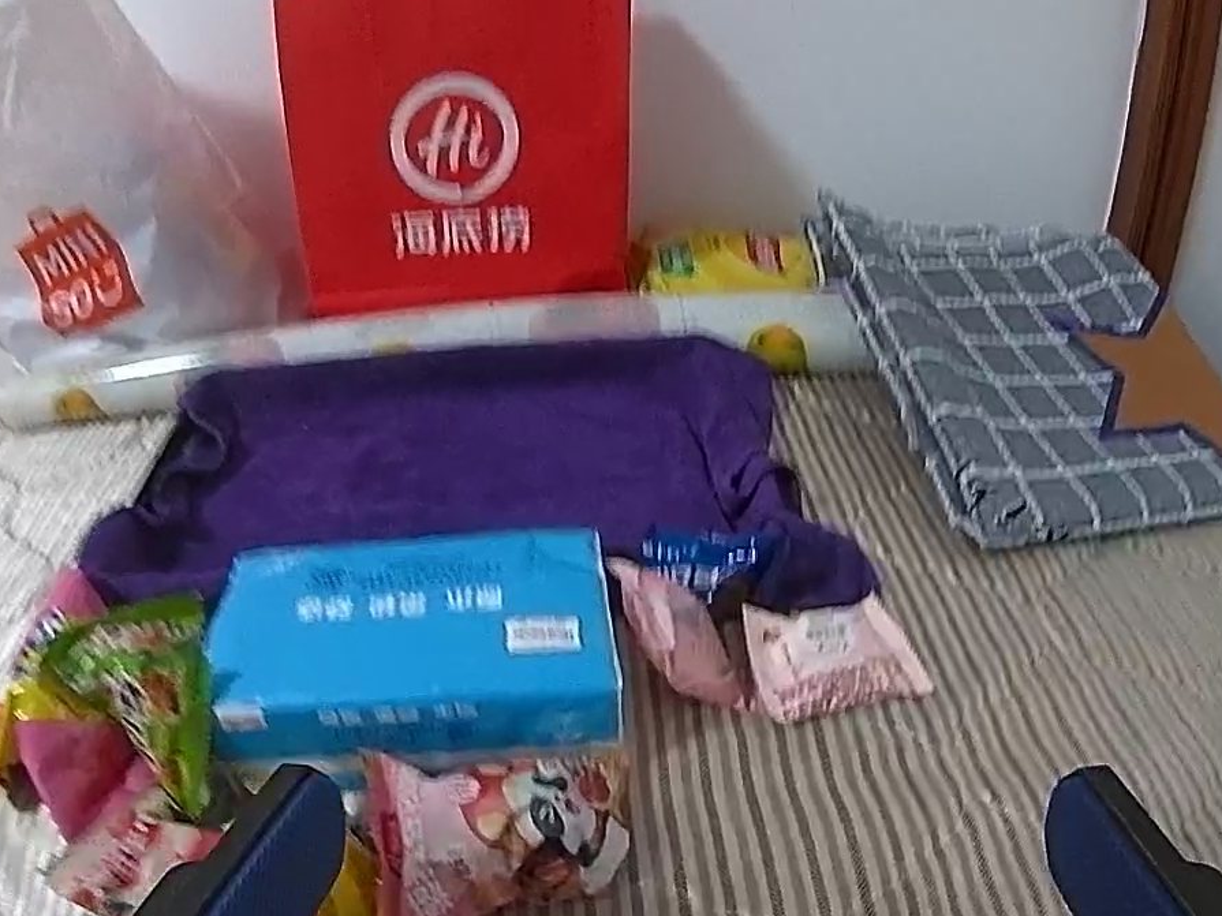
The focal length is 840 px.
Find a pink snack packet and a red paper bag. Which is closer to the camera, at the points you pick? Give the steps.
Pink snack packet: pixel (836, 658), depth ≈ 34.4 cm
Red paper bag: pixel (456, 104), depth ≈ 46.3 cm
Depths: 34.4 < 46.3
Closer to the camera: pink snack packet
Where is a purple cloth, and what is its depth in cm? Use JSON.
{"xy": [616, 437], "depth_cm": 48.2}
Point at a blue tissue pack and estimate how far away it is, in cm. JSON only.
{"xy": [479, 640], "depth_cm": 28.4}
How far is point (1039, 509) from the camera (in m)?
0.418
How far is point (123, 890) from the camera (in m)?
0.218
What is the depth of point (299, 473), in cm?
44.8
